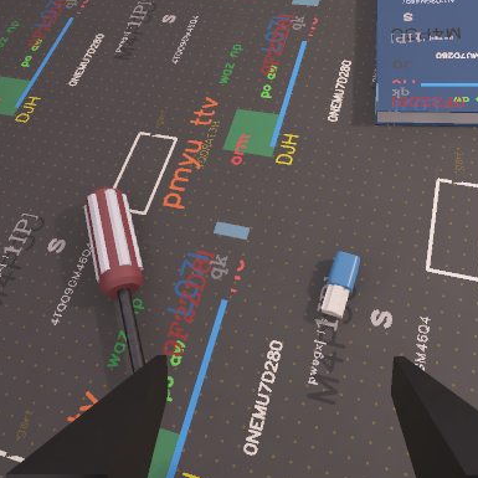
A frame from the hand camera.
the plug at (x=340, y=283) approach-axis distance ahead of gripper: 9.1 cm.
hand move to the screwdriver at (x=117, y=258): Left 9.0 cm, up 0.1 cm, forward 10.7 cm.
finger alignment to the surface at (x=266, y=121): Left 0.5 cm, up 7.1 cm.
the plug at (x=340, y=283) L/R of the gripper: Right.
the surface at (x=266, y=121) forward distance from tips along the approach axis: 18.9 cm.
